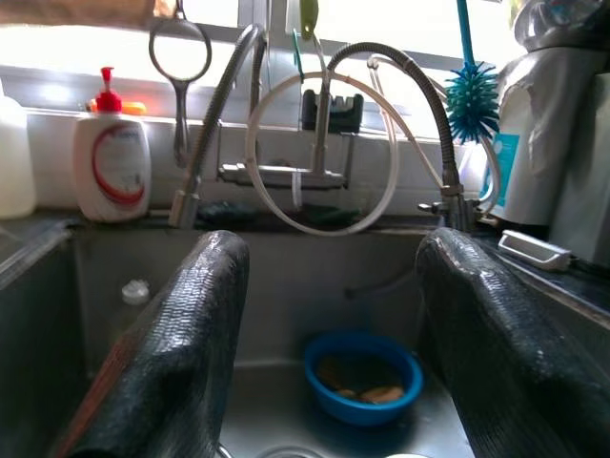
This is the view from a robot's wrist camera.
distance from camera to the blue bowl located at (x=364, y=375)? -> It's roughly 0.538 meters from the lens.
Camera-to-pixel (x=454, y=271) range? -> 0.081 meters, roughly.
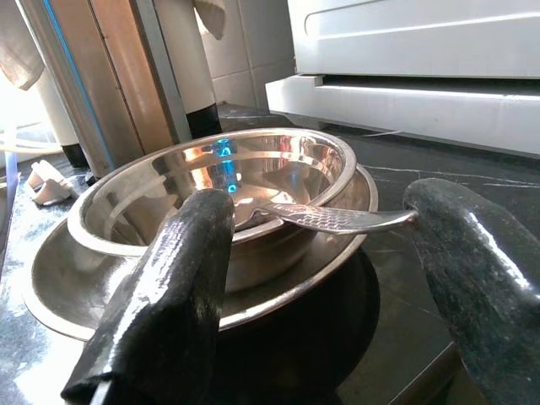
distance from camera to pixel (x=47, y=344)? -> It's roughly 0.162 meters from the lens.
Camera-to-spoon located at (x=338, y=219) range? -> 0.104 meters, roughly.
